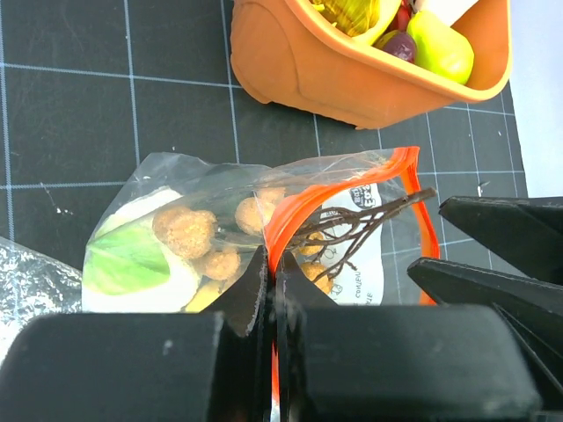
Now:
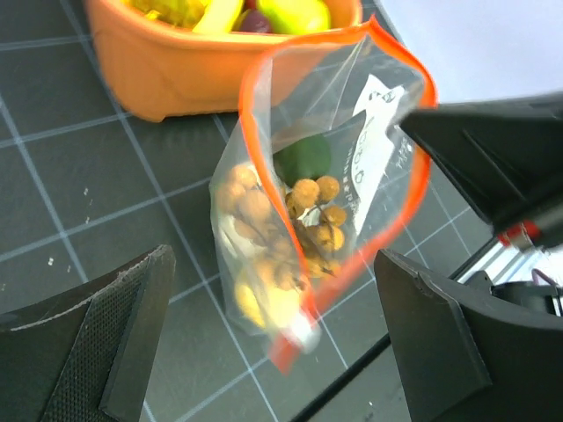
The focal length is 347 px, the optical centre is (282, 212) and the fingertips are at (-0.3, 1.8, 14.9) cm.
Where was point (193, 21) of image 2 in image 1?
[359, 30]
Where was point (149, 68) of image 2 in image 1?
[287, 54]
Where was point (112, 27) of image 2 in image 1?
[272, 4]
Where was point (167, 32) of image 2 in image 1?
[327, 31]
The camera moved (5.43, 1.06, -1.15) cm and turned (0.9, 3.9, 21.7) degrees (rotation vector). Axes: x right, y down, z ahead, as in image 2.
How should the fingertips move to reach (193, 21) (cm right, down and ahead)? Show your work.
In image 1: (359, 30)
Lens distortion: small
With the camera's turn undone = (359, 30) rotated by (-0.9, -3.9, -21.7) degrees = (264, 27)
Parallax in x = 264 - 193 = 71 px
Pixels from centre = 264 - 282 = -18 px
Depth = (focal length * move right - pixels from centre * move ahead) / parallax = (347 * 5.43 - (-18) * (-1.15)) / 71 = (1884.21 - 20.7) / 71 = 1863.51 / 71 = 26.2 cm
Right of the camera: about -6.8 cm
Down from the camera: about -14.7 cm
Offset = (right, down, depth) - fingertips = (-6.8, -14.7, 26.2) - (-0.3, 1.8, 14.9) = (-6.5, -16.5, 11.3) cm
Between the fingers? no
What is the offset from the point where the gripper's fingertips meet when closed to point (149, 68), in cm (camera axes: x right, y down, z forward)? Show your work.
In image 1: (287, 54)
Lens distortion: small
With the camera's turn undone = (287, 54) rotated by (-0.9, -3.9, -21.7) degrees = (206, 73)
Parallax in x = 206 - 149 = 57 px
Pixels from centre = 206 - 282 = -76 px
Depth = (focal length * move right - pixels from centre * move ahead) / parallax = (347 * 5.43 - (-76) * (-1.15)) / 57 = (1884.21 - 87.4) / 57 = 1796.81 / 57 = 31.5 cm
Right of the camera: about -12.2 cm
Down from the camera: about -13.3 cm
Offset = (right, down, depth) - fingertips = (-12.2, -13.3, 31.5) - (-0.3, 1.8, 14.9) = (-11.9, -15.1, 16.6) cm
Between the fingers? no
